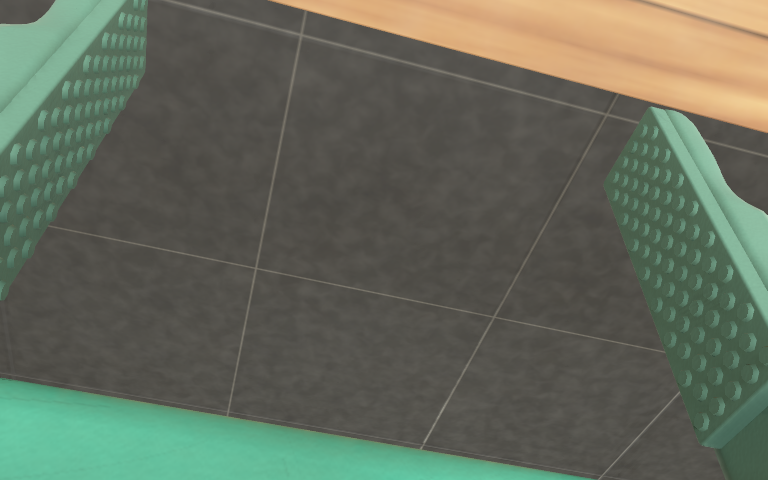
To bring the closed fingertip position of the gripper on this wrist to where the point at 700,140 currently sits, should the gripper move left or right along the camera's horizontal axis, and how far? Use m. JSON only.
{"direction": "right", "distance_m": 0.061}

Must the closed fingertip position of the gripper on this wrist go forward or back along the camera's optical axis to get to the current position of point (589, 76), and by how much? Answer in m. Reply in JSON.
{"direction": "forward", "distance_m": 0.318}

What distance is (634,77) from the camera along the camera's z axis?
1.511 feet

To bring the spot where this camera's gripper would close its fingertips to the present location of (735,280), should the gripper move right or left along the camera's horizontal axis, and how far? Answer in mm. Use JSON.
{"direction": "right", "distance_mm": 52}

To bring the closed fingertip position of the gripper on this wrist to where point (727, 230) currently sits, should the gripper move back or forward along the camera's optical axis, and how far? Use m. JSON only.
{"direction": "back", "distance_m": 0.030}

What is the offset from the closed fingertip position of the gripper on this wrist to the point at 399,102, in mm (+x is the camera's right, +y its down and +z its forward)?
(27, -232, 1144)

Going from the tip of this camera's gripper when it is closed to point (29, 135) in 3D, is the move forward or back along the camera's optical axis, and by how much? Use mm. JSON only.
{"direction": "back", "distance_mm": 54}

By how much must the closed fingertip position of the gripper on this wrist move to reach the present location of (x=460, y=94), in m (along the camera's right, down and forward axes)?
(0.142, -0.244, 1.129)

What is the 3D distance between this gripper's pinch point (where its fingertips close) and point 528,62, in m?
0.34

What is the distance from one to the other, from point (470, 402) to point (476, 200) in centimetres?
72.5

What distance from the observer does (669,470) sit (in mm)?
2118

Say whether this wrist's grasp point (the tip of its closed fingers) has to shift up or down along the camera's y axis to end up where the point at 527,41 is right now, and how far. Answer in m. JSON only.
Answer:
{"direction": "up", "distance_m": 0.100}

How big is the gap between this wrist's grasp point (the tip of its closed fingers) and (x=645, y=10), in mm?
351

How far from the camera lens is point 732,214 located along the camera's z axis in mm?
116

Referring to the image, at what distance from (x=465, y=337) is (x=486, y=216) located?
0.40m

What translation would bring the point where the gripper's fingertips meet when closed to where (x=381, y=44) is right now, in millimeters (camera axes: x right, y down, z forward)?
(-8, -321, 1068)

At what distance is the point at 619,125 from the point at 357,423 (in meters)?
1.16

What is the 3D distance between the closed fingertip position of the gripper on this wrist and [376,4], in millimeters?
313

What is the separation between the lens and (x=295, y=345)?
1.76 meters

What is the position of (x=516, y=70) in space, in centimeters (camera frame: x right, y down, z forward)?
(24.5, -31.3, 123.7)
